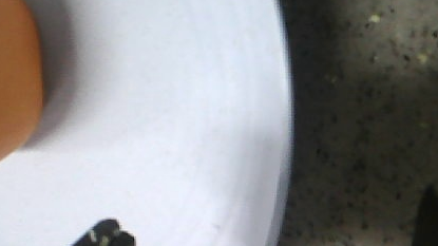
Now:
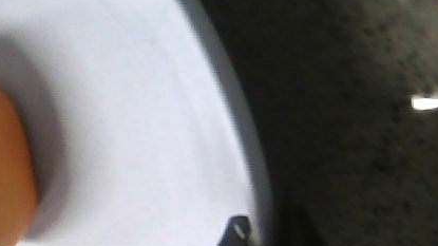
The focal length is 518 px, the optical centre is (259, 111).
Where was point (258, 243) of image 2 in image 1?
on the gripper
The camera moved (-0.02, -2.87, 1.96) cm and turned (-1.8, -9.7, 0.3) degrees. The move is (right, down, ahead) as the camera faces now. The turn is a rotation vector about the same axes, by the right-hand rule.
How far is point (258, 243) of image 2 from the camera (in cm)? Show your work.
In image 1: it moves with the camera, so can't triangulate
Estimated depth ~ 9.7 cm
